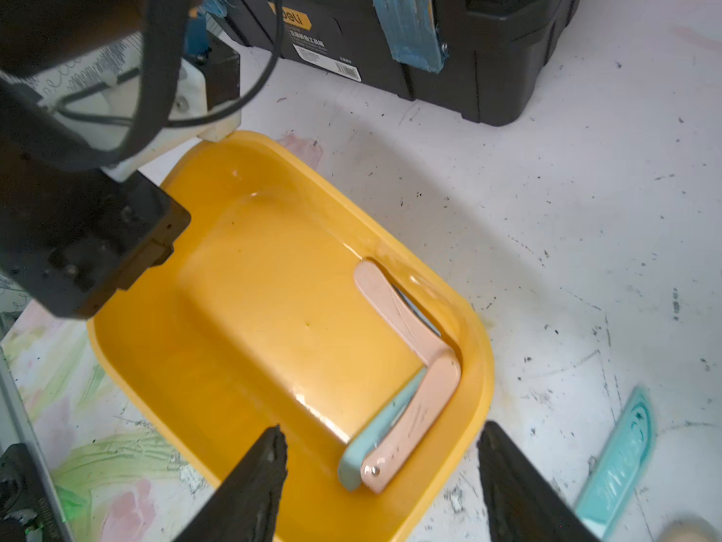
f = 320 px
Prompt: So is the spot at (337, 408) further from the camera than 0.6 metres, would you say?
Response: nope

